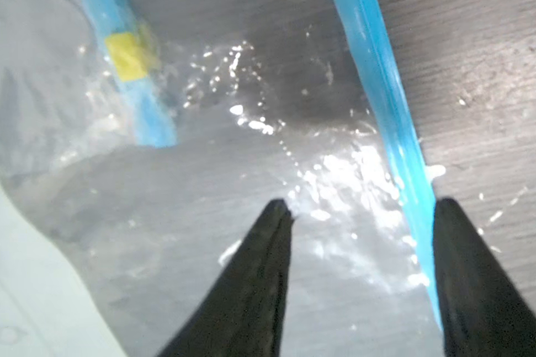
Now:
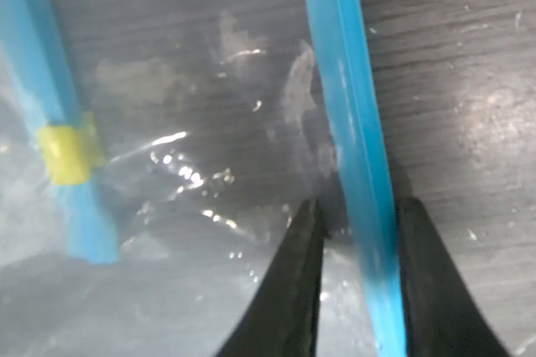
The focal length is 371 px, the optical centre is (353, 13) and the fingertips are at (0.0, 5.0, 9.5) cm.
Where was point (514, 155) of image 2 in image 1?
[488, 27]
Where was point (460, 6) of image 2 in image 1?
out of view
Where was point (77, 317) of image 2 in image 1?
[150, 196]
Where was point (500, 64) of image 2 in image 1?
out of view
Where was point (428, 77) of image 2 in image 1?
out of view
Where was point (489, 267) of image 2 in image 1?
[479, 129]
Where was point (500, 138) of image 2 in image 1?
[475, 13]
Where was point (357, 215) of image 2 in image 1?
[372, 90]
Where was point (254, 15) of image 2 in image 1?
out of view
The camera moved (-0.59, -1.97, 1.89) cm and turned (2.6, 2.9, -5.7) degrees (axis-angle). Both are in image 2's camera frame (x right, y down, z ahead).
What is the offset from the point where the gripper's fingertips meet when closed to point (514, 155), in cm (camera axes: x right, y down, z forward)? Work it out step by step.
Match in image 1: (488, 27)
Lens distortion: small
With the camera's turn undone = (488, 27) rotated by (-2.6, -2.9, 5.7) degrees = (465, 56)
Parallax in y = 56 - 155 = -99 px
Pixels from centre = 56 - 13 = 43 px
Depth = (focal length * move down - pixels from centre * move ahead) / parallax = (371 * (-1.97) - 43 * 1.89) / (-99) = (-730.87 - 81.27) / (-99) = -812.14 / (-99) = 8.2 cm
Right of the camera: about 3.5 cm
Down from the camera: about 2.9 cm
Offset = (right, down, depth) - fingertips = (3.5, 2.9, 8.2) - (0.0, 5.0, 9.5) = (3.5, -2.1, -1.3) cm
Between the fingers? no
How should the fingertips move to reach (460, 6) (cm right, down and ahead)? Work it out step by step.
Match in image 1: out of view, so can't triangulate
Depth: about 8.0 cm
Right of the camera = (x - centre x) * depth / focal length = (460 - 353) * 8.0 / 371 = 2.3 cm
Down from the camera = (y - centre y) * depth / focal length = (6 - 13) * 8.0 / 371 = -0.2 cm
Offset = (right, down, depth) - fingertips = (2.3, -0.2, 8.0) - (0.0, 5.0, 9.5) = (2.3, -5.2, -1.5) cm
Between the fingers? no
